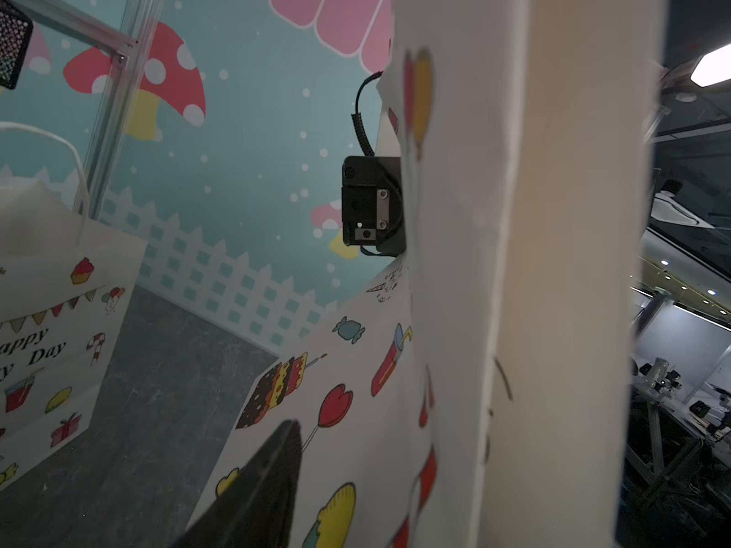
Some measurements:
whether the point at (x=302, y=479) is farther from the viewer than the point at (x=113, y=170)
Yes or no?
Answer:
no
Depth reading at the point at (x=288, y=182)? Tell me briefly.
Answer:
About 0.715 metres.
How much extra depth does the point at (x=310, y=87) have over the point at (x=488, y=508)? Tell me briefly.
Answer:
The point at (x=310, y=87) is 0.593 metres farther back.
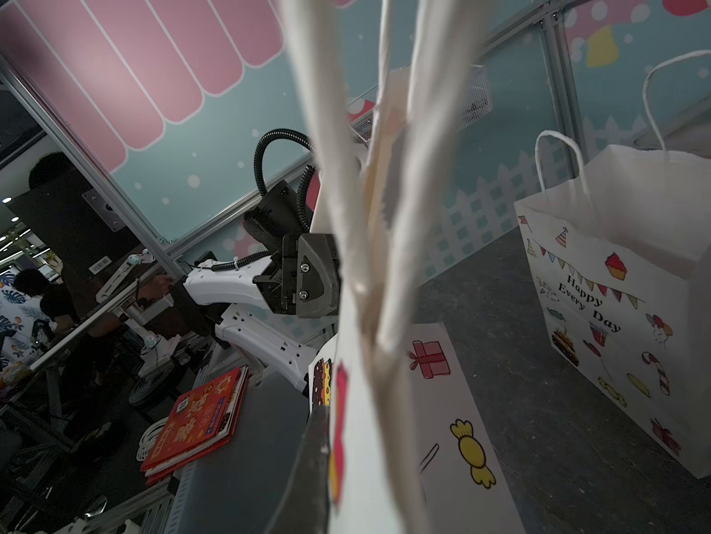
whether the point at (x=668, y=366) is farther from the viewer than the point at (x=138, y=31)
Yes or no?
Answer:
no
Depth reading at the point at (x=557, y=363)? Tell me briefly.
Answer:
About 0.523 metres.
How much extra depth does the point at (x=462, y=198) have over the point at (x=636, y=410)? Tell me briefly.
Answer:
The point at (x=462, y=198) is 0.431 metres farther back.
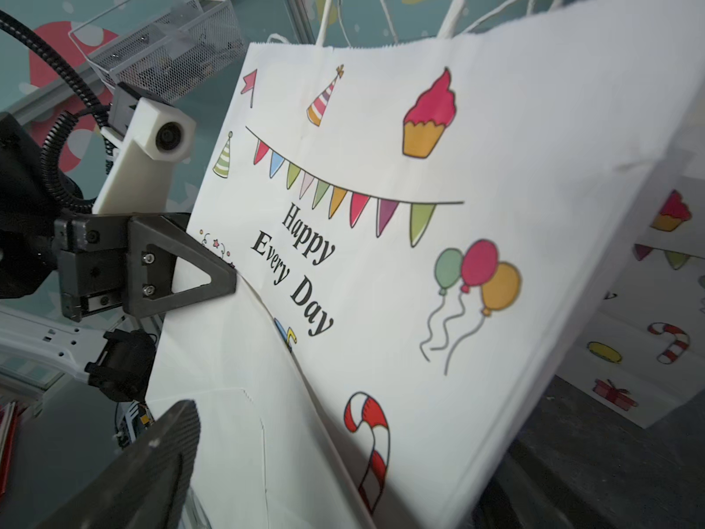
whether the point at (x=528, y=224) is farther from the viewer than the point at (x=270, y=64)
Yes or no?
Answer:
no
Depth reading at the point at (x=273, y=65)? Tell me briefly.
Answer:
About 0.170 metres.
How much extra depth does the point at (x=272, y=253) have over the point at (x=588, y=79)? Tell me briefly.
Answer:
The point at (x=272, y=253) is 0.096 metres farther back.
